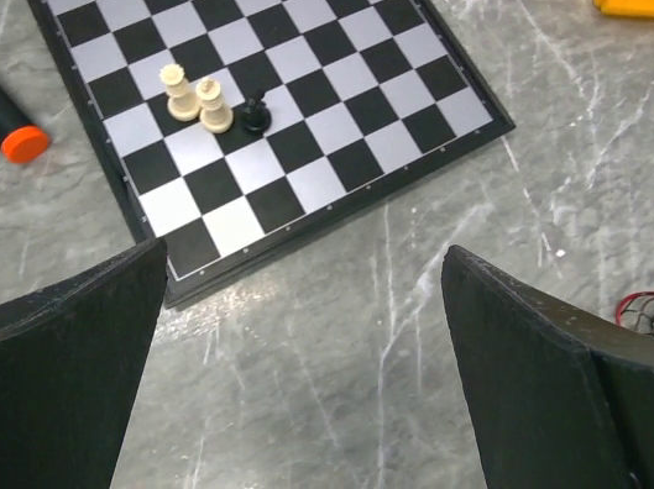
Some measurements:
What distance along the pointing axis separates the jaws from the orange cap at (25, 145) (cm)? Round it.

~18 cm

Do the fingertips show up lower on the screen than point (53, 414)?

no

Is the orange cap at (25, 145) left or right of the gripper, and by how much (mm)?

left 225 mm

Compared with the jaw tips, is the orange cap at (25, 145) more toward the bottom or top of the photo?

top

